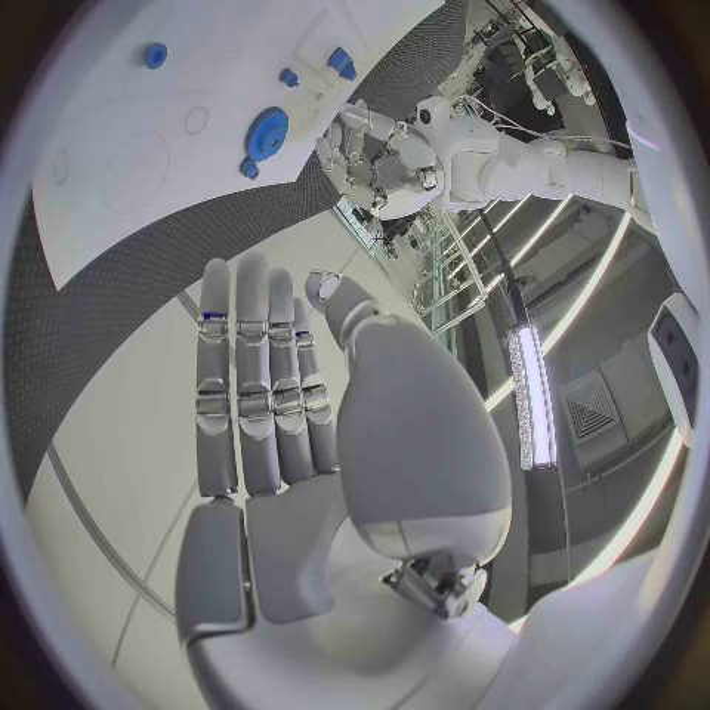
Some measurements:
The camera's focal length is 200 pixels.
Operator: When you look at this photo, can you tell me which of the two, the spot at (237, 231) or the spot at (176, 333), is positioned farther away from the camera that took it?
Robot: spot at (176, 333)
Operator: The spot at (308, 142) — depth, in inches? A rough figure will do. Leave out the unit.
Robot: 10
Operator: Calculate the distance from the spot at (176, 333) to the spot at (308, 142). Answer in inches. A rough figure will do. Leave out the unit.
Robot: 38
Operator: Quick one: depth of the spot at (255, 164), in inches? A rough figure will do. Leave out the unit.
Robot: 7
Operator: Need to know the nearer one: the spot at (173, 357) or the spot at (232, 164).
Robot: spot at (232, 164)
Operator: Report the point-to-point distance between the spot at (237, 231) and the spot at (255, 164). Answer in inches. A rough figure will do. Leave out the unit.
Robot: 5
